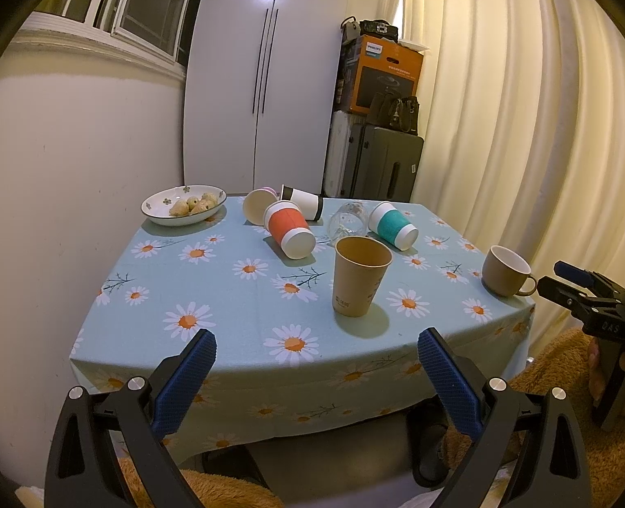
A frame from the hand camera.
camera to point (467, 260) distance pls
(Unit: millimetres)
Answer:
496 mm
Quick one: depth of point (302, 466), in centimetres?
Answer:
43.7 cm
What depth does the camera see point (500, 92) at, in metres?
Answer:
0.735 m
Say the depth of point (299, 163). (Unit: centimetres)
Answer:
172.6 cm
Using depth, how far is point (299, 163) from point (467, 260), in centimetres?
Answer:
146.5 cm
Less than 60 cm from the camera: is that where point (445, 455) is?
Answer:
yes
